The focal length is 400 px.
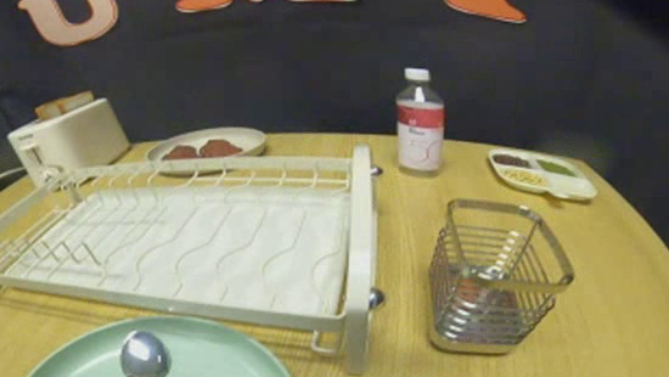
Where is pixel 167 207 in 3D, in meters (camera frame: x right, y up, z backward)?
(-0.220, -0.024, -0.500)

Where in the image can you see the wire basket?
(496,280)

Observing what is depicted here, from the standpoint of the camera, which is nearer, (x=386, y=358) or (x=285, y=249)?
(x=386, y=358)

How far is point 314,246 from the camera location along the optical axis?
0.414m

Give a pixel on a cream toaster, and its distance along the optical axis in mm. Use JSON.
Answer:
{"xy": [68, 136], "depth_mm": 574}

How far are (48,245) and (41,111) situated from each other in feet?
1.079

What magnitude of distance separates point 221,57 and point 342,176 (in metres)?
0.392

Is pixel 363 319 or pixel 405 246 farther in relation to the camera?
pixel 405 246

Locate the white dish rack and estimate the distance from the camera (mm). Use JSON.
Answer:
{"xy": [185, 248], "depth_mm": 415}

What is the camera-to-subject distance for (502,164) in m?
0.574

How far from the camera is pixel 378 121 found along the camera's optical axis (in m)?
0.741

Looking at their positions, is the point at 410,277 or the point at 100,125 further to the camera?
the point at 100,125

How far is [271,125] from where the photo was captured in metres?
0.782

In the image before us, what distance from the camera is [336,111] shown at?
29.49 inches

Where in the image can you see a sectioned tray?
[541, 173]

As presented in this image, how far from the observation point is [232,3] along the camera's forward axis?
0.685 metres

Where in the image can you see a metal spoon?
[145,359]

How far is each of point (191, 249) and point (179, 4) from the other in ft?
1.940

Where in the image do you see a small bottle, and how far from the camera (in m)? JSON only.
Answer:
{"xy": [420, 122], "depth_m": 0.509}

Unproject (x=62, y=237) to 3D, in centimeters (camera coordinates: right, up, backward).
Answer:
(-36.3, -5.9, -44.6)

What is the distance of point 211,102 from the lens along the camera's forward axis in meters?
0.780

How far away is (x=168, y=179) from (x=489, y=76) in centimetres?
60.9

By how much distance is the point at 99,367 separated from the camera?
0.763 feet
